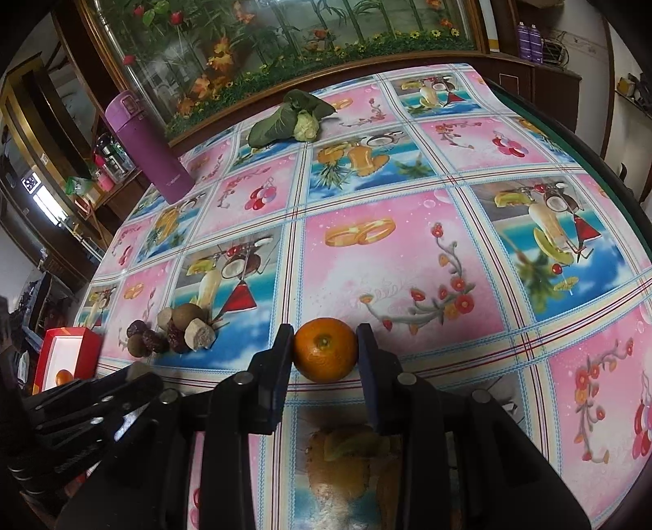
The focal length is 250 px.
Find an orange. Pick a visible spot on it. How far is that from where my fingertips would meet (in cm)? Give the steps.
Where the fingertips would meet: at (325, 338), depth: about 12.9 cm
Orange: at (325, 350), depth: about 10.2 cm
Ahead = object depth - fingertip depth = 10.2 - 12.9 = -2.7 cm
Right of the fingertips: about 0.0 cm
Down from the fingertips: about -0.2 cm
Total distance = sqrt(ahead^2 + right^2 + down^2) = sqrt((-2.7)^2 + 0.0^2 + (-0.2)^2) = 2.7 cm
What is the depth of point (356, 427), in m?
0.109
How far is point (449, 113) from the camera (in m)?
0.271
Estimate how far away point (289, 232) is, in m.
0.212
